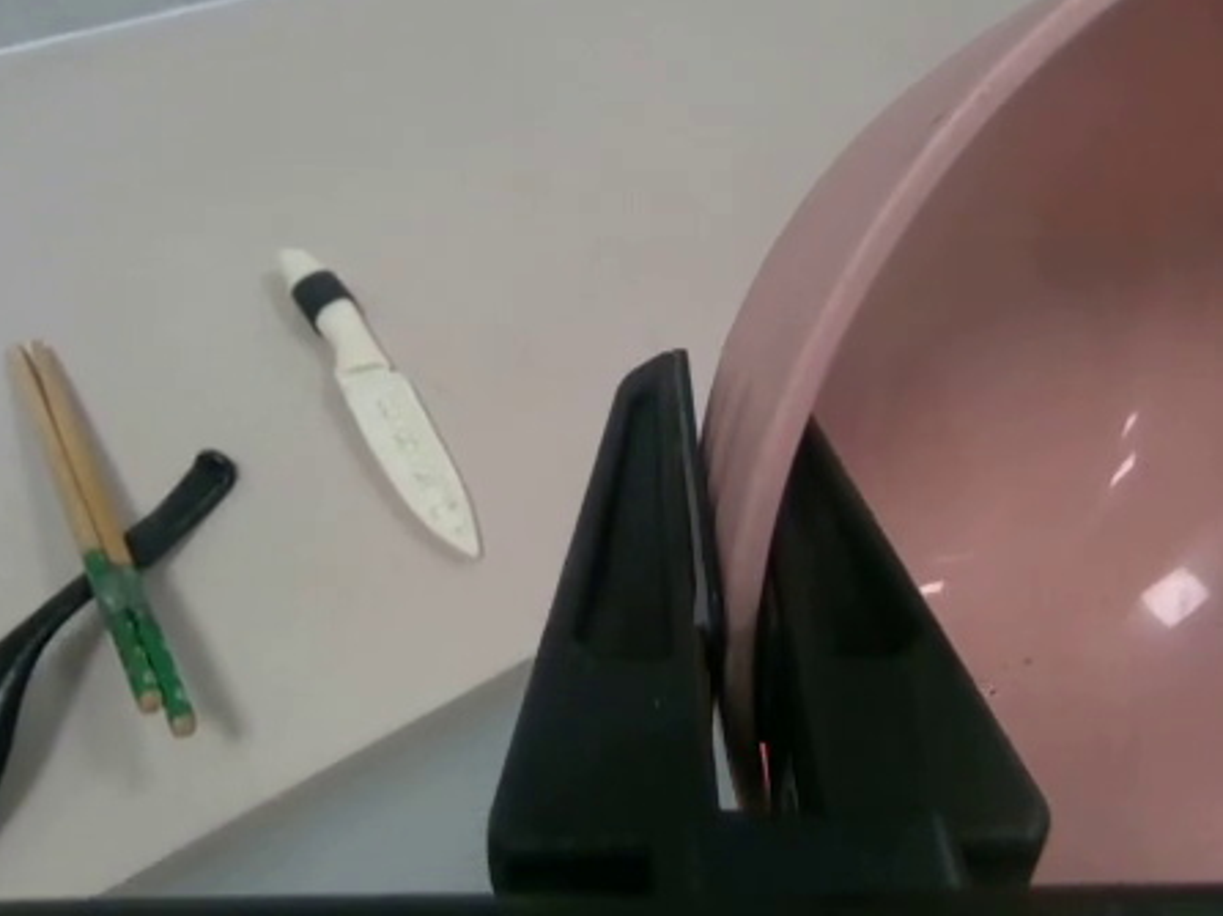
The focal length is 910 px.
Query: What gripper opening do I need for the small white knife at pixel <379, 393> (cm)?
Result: 2.9 cm
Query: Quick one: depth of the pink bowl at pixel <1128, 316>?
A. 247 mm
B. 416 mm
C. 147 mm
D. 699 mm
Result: C.
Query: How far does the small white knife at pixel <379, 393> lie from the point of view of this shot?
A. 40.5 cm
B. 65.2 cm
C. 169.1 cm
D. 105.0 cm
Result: A.
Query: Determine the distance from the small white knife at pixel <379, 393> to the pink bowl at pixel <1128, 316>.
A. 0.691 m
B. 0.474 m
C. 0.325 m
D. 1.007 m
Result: C.
